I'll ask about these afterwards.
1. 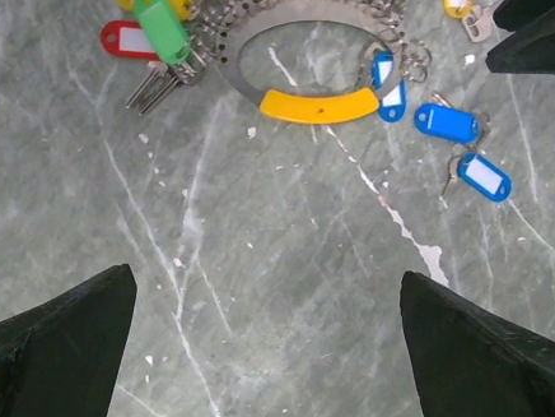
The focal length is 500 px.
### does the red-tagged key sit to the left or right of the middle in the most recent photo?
left

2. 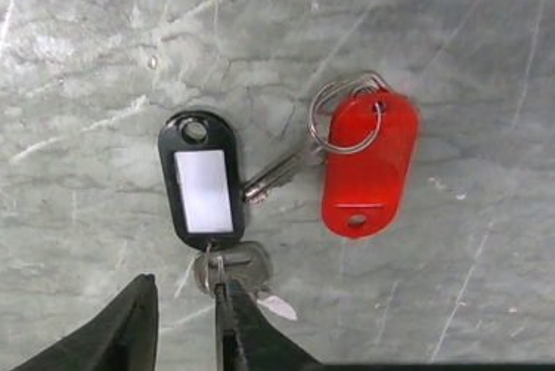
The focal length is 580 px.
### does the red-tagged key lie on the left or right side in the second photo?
right

